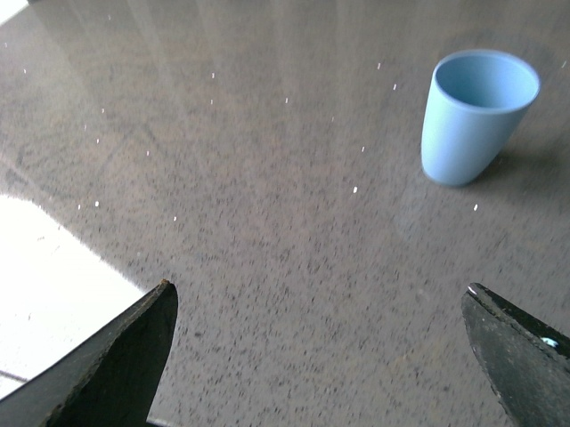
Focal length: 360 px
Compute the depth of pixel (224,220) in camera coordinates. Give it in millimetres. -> 350 millimetres
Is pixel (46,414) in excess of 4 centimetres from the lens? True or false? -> true
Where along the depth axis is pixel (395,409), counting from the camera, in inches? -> 9.4 inches
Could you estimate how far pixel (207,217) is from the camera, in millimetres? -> 354 millimetres
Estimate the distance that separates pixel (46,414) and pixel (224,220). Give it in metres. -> 0.296 metres
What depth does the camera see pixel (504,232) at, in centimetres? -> 31.0 centimetres
